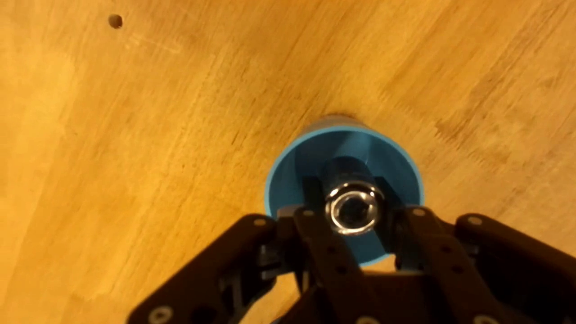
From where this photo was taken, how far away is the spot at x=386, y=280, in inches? Around 3.7 in.
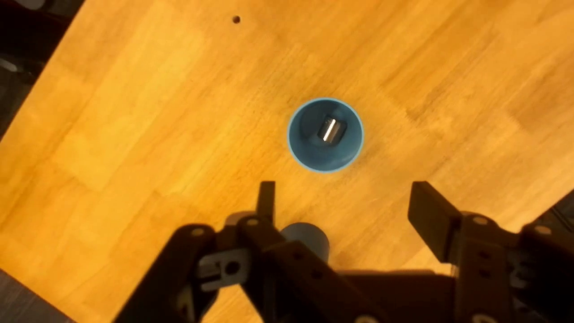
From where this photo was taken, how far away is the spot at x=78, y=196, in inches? Around 18.6 in.
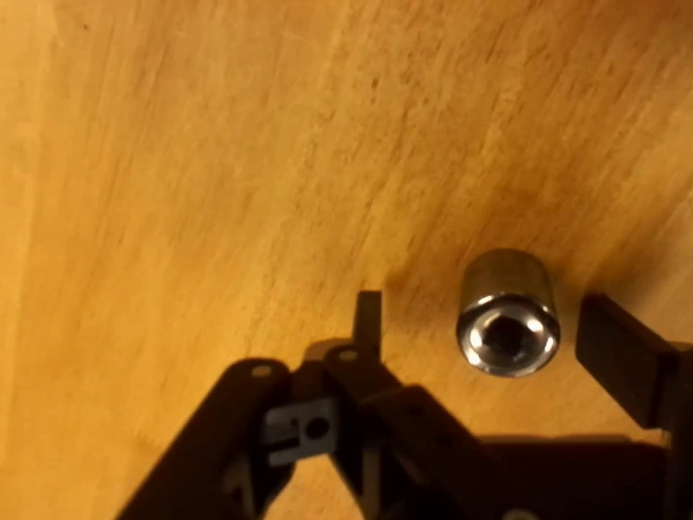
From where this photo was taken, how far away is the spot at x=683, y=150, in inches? Around 5.2 in.
